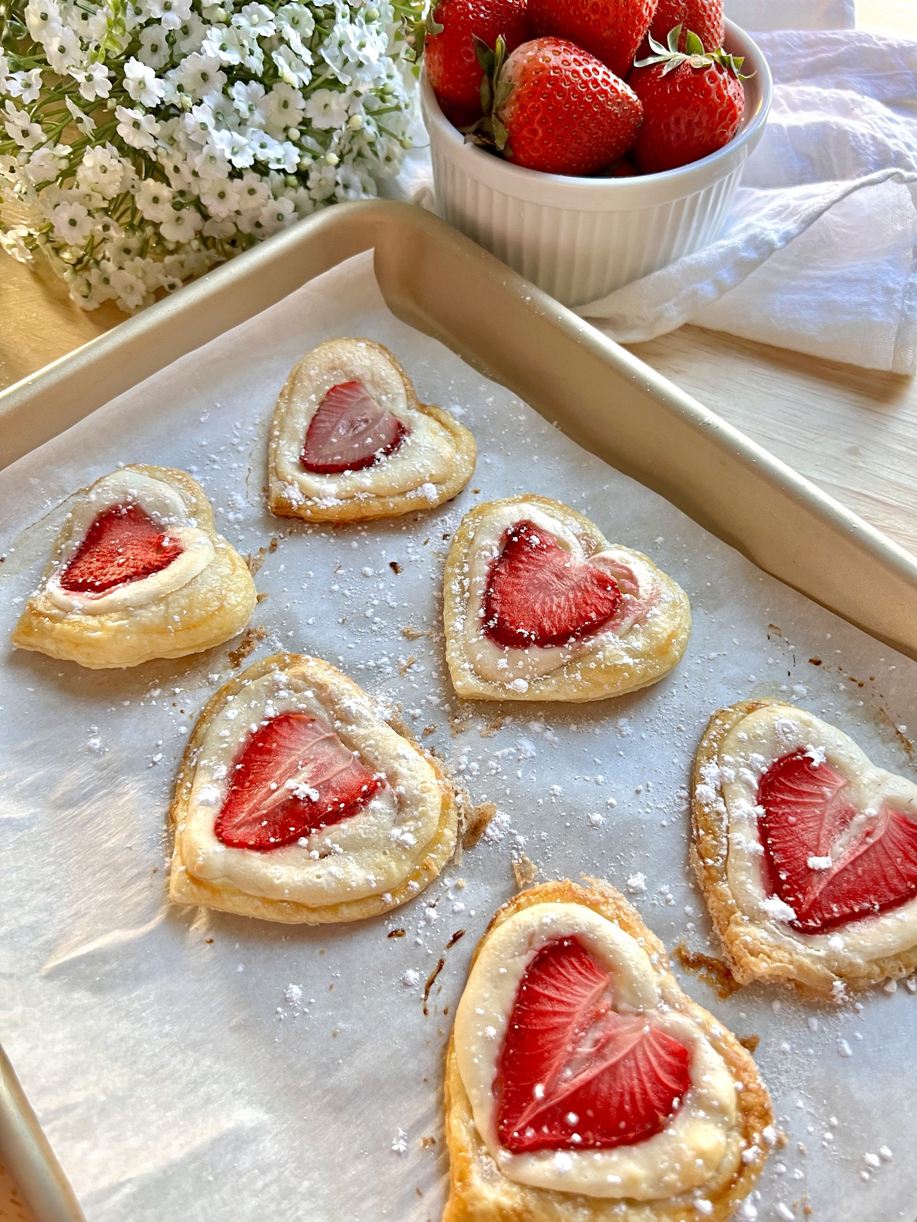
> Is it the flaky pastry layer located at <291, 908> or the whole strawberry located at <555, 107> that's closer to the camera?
the flaky pastry layer
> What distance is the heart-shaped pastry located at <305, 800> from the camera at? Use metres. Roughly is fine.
0.34 metres
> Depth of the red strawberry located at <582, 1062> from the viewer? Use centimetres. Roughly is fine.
31 centimetres
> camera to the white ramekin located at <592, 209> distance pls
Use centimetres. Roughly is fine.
40 centimetres
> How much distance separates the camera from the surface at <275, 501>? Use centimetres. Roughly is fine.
39 centimetres
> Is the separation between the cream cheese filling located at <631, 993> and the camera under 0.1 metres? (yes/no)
no
